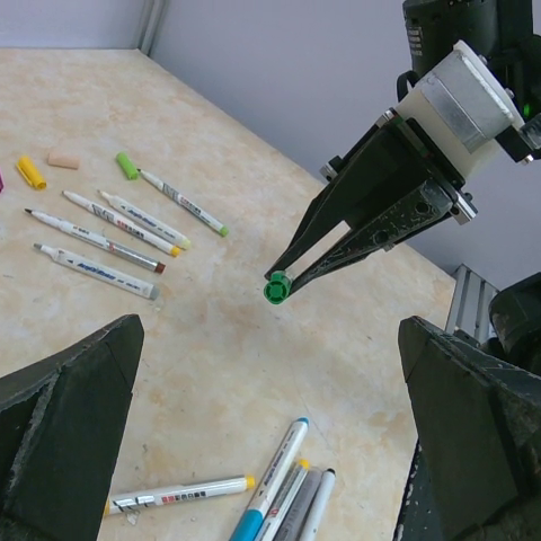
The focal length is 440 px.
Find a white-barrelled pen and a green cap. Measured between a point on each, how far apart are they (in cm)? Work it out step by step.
White-barrelled pen: pixel (65, 258), depth ≈ 37.6 cm
Green cap: pixel (276, 292), depth ≈ 21.8 cm
Difference in the image plane ≈ 17.9 cm
Depth difference = 37.6 - 21.8 = 15.8 cm
Straight-line distance = √(difference in the image plane² + depth difference²) = √(17.9² + 15.8²) = 23.9 cm
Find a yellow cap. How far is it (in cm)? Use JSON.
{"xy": [26, 168], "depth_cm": 43.2}
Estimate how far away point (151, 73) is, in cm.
76.4
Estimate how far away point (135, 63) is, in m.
0.77
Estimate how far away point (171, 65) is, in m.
0.86
